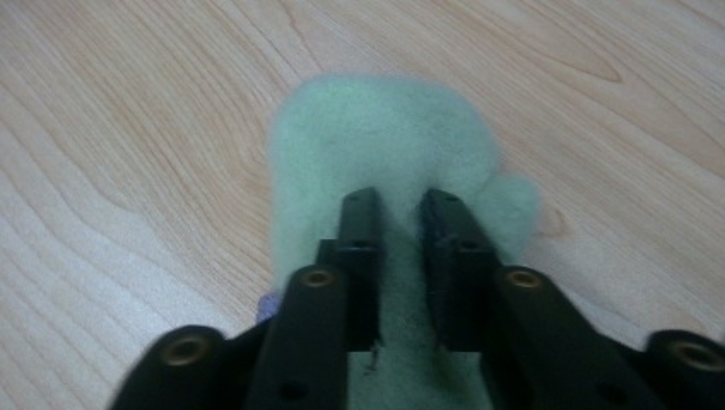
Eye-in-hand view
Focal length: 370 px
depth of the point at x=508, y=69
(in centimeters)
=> 13.7
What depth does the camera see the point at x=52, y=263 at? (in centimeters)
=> 11.5
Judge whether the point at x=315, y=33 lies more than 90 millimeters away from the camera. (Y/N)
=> Y
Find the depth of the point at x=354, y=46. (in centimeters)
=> 14.0
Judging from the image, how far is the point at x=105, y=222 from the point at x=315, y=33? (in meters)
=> 0.100
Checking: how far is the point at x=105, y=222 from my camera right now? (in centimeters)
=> 11.9
